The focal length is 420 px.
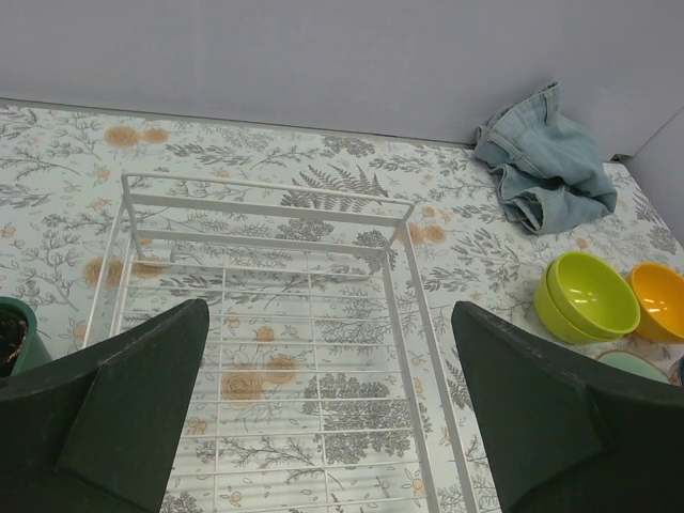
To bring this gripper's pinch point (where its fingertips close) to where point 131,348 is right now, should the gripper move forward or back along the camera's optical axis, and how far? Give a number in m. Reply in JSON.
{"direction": "back", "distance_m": 0.052}

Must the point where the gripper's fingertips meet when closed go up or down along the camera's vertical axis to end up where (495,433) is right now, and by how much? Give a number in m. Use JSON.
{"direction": "down", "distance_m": 0.029}

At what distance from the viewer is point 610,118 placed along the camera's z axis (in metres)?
0.74

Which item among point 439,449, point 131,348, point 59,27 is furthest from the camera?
point 59,27

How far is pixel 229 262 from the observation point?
0.47 m

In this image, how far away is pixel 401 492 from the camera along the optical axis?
37.6cm

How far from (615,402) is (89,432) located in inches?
3.65

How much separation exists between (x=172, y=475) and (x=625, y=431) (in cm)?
36.3

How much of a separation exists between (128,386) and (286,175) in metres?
0.49

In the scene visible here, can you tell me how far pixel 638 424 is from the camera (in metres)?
0.06

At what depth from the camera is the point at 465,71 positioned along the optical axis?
615mm

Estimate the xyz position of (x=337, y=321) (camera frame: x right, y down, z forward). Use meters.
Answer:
(0.004, 0.066, 0.457)

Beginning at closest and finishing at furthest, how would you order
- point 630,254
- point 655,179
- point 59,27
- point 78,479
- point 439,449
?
point 78,479
point 439,449
point 59,27
point 630,254
point 655,179

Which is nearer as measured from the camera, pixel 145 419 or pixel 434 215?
pixel 145 419

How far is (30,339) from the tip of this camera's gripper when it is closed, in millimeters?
260

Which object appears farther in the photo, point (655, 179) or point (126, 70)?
point (655, 179)

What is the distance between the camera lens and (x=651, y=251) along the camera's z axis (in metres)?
0.66

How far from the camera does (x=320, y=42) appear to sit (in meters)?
0.54

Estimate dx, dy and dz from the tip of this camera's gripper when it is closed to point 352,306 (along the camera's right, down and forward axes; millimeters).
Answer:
(22, 33, 322)

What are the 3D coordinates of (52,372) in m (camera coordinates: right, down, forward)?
(-0.057, 0.023, 0.084)

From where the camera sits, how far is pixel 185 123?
0.57m

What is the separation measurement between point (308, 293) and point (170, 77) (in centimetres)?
34.5

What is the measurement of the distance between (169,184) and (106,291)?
15.5 cm

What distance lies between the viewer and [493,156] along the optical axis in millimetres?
647

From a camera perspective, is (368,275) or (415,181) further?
(415,181)

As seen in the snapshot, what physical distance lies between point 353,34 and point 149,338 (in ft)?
1.78

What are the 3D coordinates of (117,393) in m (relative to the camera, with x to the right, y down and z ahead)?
(-0.047, 0.029, 0.090)
